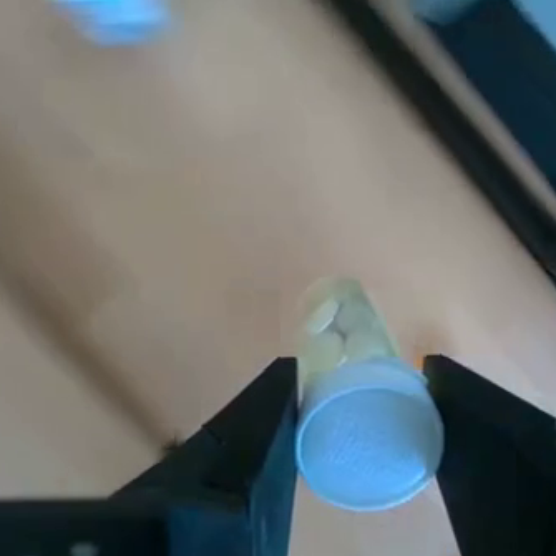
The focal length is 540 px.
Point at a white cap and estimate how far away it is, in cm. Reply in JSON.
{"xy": [367, 445], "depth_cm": 8.9}
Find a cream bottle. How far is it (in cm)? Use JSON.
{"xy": [342, 331], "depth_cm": 11.9}
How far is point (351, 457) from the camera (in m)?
0.090
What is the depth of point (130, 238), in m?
0.326
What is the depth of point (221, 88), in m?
0.326
